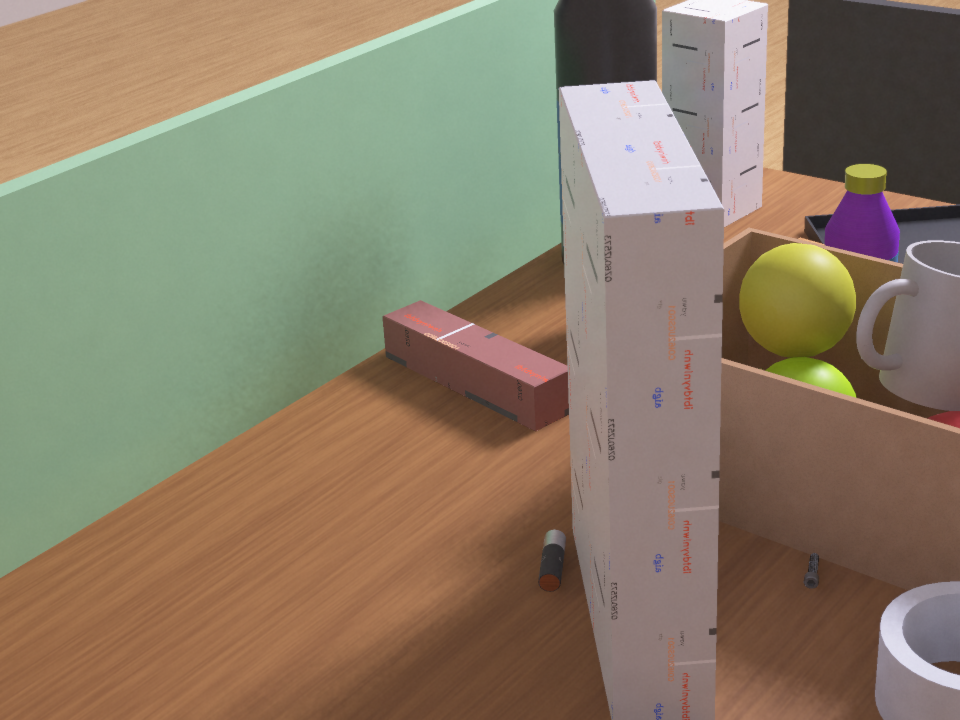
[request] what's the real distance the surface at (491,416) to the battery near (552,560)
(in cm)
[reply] The distance from the surface at (491,416) to the battery near (552,560) is 22.0 centimeters.
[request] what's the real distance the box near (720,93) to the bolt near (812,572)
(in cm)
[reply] The distance from the box near (720,93) to the bolt near (812,572) is 59.2 centimeters.
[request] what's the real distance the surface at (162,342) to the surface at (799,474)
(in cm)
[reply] The distance from the surface at (162,342) to the surface at (799,474) is 49.9 centimeters.
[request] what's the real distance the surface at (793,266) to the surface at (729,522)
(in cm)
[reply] The distance from the surface at (793,266) to the surface at (729,522) is 18.0 centimeters.
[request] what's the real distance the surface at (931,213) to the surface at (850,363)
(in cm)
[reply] The distance from the surface at (931,213) to the surface at (850,363) is 36.8 centimeters.
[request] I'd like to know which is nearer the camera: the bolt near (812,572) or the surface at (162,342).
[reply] Comparing the bolt near (812,572) and the surface at (162,342), the smaller distance from the camera belongs to the bolt near (812,572).
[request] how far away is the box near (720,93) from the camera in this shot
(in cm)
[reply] The estimated depth of the box near (720,93) from the camera is 144.5 centimeters.
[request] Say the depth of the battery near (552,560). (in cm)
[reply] In camera coordinates, the battery near (552,560) has a depth of 100.7 centimeters.
